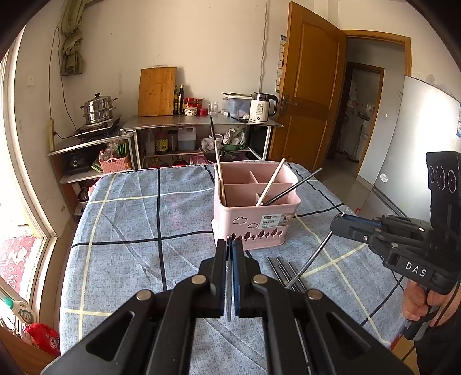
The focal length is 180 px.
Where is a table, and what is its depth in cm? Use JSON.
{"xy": [129, 230], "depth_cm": 33.8}
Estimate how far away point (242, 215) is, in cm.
28.7
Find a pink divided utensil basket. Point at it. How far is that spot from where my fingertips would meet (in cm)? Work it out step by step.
Where the fingertips would meet: pixel (227, 244), depth ≈ 13.1 cm
Pink divided utensil basket: pixel (253, 219), depth ≈ 29.7 cm
Forward = object depth − fingertip depth = 29.7 − 13.1 = 16.6 cm
Right of the fingertips ≈ 4.4 cm
Down from the fingertips ≈ 0.0 cm
Total distance = √(forward² + right² + down²) = √(16.6² + 4.4² + 0.0²) = 17.2 cm
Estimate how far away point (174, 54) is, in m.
1.08
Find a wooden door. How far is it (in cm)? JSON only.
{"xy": [311, 86], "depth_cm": 125.6}
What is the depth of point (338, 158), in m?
3.03
